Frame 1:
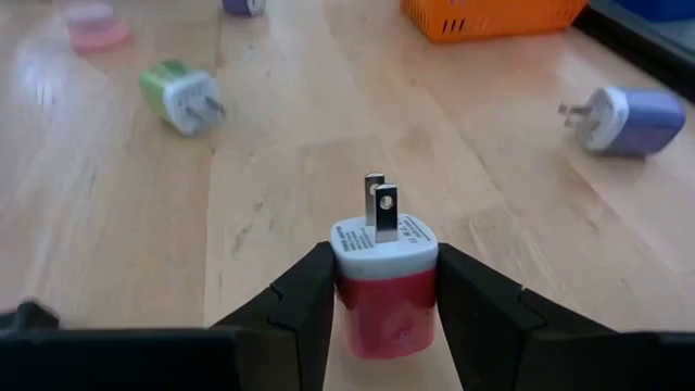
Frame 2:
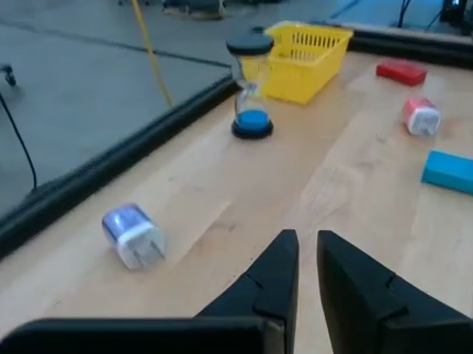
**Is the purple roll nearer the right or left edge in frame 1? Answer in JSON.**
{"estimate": "right"}

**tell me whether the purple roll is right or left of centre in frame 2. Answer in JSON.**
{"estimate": "left"}

